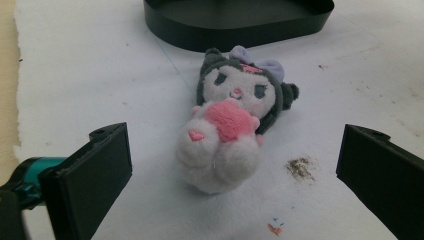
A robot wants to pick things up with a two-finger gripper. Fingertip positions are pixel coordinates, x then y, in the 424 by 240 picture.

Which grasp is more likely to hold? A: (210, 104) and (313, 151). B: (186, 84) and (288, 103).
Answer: B

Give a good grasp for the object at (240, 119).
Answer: [[178, 99], [291, 129]]

